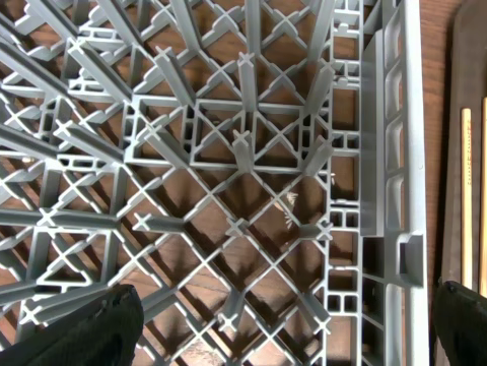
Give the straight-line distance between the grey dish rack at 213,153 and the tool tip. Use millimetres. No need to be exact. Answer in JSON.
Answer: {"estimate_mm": 207}
